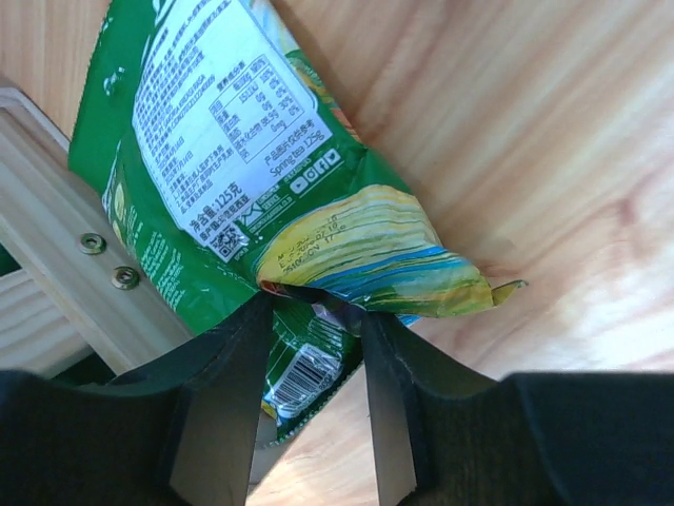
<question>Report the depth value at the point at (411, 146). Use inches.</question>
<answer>I'd say 4.8 inches.</answer>
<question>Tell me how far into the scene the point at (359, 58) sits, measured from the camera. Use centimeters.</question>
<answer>Somewhere near 12.0 centimeters.</answer>
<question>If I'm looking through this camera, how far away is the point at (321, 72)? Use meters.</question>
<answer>About 0.128 meters.</answer>
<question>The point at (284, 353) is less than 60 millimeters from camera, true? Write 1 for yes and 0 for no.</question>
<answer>0</answer>
